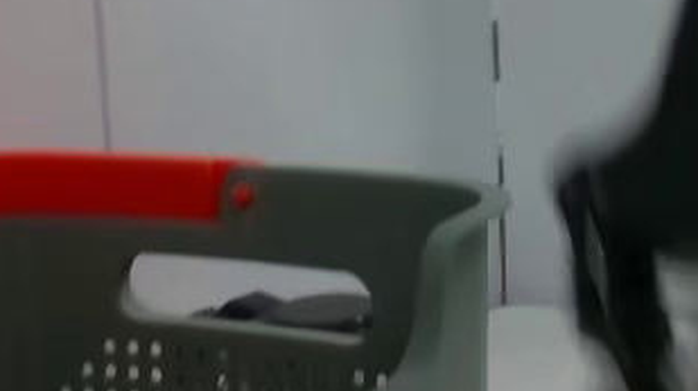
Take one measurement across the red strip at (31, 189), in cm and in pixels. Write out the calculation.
Real span ≈ 2.4 cm
Edge pixels: (30, 153), (33, 214)
Span in the image = √((33 − 30)² + (214 − 153)²) = 61 px
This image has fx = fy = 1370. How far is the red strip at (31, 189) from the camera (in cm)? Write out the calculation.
Depth = focal length × real span ÷ span in the image = 1370 × 2.4 ÷ 61 = 53.9 cm
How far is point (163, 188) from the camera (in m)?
0.522
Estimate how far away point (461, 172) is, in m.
0.934
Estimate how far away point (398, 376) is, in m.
0.376
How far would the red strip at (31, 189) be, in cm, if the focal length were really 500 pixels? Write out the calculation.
Depth = focal length × real span ÷ span in the image = 500 × 2.4 ÷ 61 = 19.7 cm
